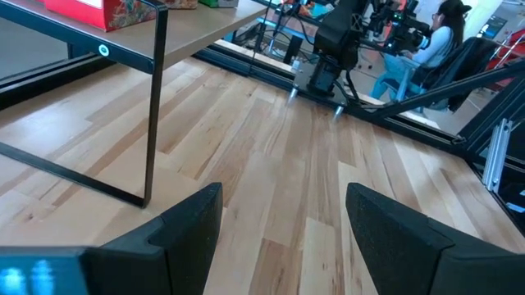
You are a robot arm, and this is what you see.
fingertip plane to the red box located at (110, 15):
104 mm.
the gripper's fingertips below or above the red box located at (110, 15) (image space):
Below.
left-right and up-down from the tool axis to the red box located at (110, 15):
Left: 116 mm / up: 81 mm.
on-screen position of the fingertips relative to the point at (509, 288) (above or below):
Above.
